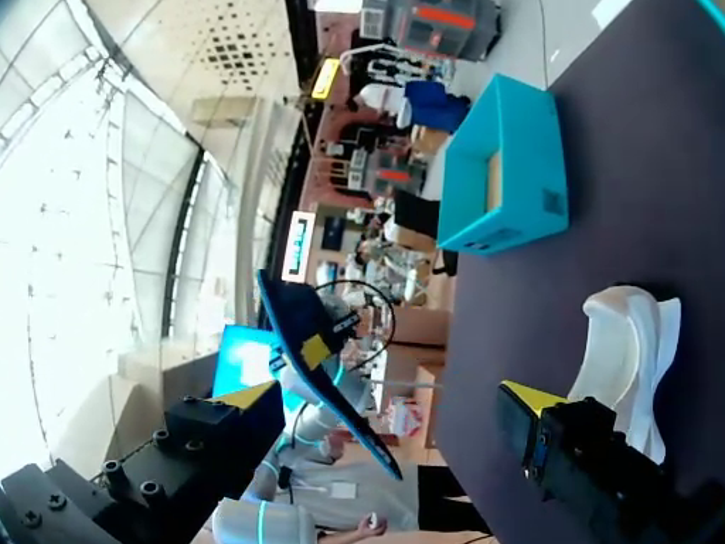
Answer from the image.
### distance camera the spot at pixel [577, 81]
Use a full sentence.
The distance between the lens and the spot at pixel [577, 81] is 36.0 centimeters.

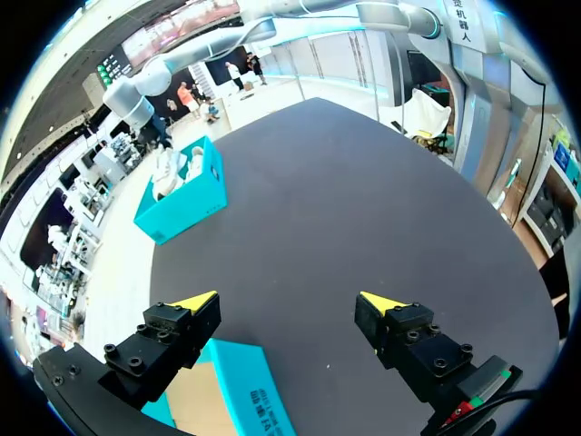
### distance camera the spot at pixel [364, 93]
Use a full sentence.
The distance between the lens and the spot at pixel [364, 93] is 285.6 centimeters.

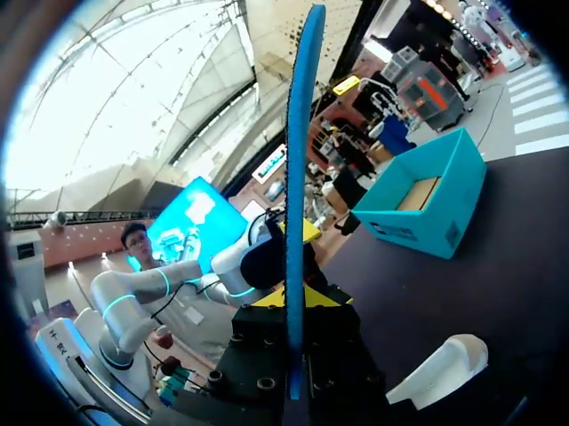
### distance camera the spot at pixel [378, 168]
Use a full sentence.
The distance between the lens and the spot at pixel [378, 168] is 429.1 centimeters.

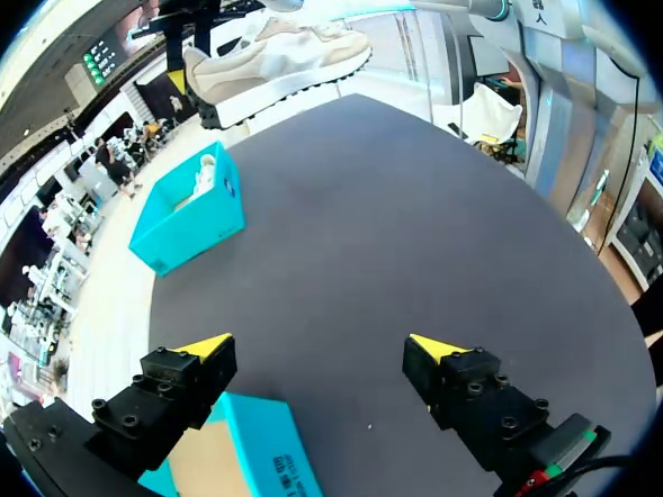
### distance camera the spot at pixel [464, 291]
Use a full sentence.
The distance between the lens and the spot at pixel [464, 291] is 32.6 centimeters.

